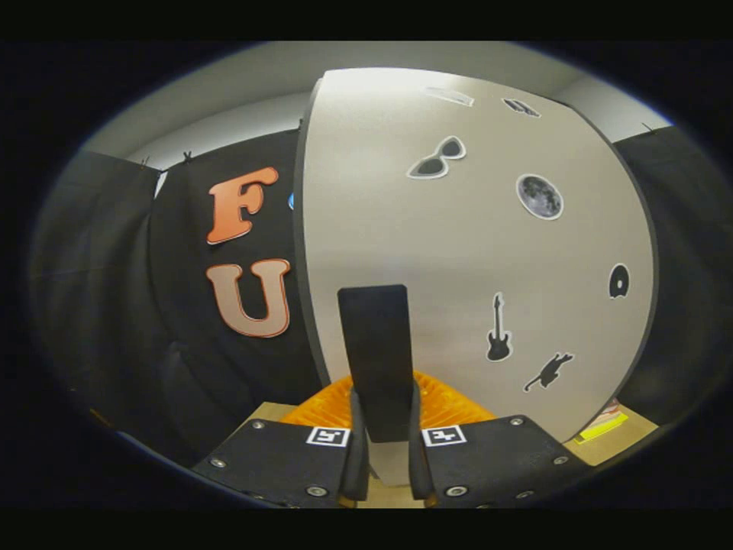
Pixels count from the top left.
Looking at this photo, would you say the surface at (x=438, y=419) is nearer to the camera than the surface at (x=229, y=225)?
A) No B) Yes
B
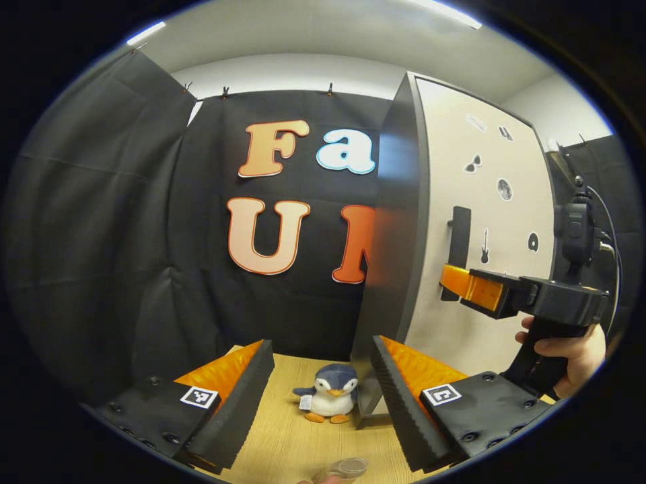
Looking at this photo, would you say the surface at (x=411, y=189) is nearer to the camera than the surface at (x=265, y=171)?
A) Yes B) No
A
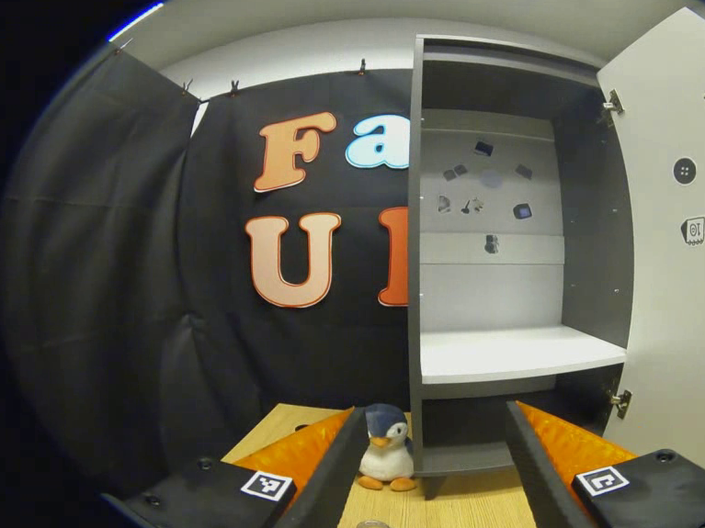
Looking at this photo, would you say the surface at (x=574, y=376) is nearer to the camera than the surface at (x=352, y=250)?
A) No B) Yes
B
